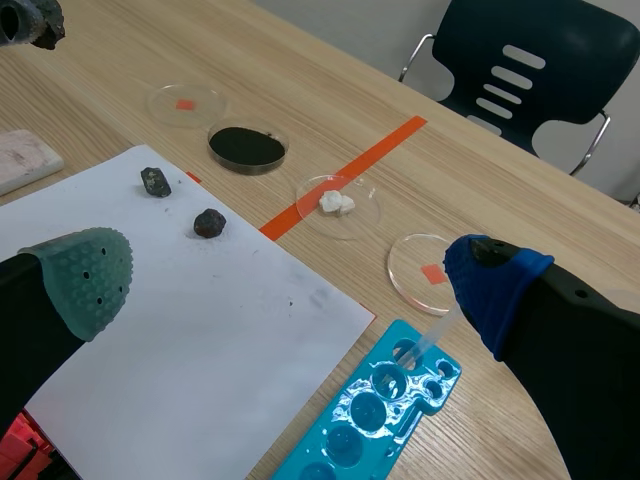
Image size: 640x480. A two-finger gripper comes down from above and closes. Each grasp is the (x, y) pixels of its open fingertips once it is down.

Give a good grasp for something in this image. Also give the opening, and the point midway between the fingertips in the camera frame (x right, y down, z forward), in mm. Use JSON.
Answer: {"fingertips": [[182, 228], [237, 226]], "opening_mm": 48, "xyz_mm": [-104, -10, 352]}

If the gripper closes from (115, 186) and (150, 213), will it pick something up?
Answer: No

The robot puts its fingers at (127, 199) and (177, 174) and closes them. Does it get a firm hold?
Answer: Yes

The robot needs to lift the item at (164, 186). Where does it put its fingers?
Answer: [[135, 195], [174, 179]]

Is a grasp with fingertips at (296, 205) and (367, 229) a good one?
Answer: No

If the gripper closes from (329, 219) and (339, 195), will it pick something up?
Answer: Yes

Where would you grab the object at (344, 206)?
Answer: [[315, 192], [353, 220]]

